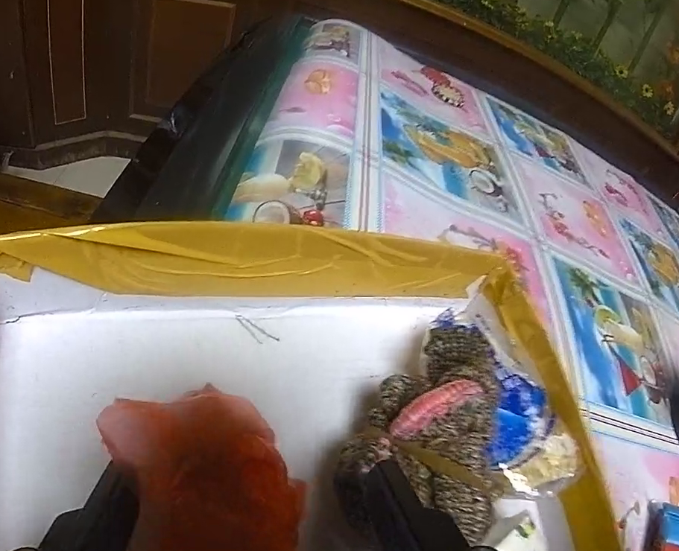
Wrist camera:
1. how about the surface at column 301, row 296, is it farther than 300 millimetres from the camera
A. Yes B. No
B.
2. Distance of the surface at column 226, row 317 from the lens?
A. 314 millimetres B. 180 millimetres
B.
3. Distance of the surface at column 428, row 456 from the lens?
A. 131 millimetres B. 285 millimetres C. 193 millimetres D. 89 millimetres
A.
